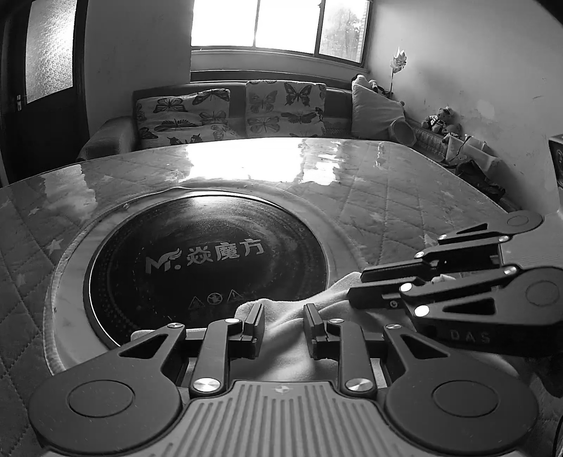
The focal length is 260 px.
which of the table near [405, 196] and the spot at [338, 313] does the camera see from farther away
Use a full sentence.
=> Between the table near [405, 196] and the spot at [338, 313], the object deeper in the scene is the table near [405, 196].
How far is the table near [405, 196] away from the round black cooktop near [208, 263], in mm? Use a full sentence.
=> Between the table near [405, 196] and the round black cooktop near [208, 263], the distance is 318 mm.
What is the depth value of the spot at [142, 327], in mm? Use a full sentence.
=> The spot at [142, 327] has a depth from the camera of 165 mm.
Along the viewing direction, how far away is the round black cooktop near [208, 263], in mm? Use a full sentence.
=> Along the camera's viewing axis, the round black cooktop near [208, 263] is 227 mm out.
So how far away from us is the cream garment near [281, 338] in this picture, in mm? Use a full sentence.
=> The estimated depth of the cream garment near [281, 338] from the camera is 155 mm.
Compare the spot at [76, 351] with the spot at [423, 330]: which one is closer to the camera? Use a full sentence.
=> Between the spot at [423, 330] and the spot at [76, 351], the nearer to the camera turns out to be the spot at [423, 330].
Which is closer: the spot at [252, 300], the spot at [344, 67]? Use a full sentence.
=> Looking at the spot at [252, 300] and the spot at [344, 67], what sits nearer the lens is the spot at [252, 300].
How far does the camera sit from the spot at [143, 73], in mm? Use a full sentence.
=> Along the camera's viewing axis, the spot at [143, 73] is 1284 mm out.
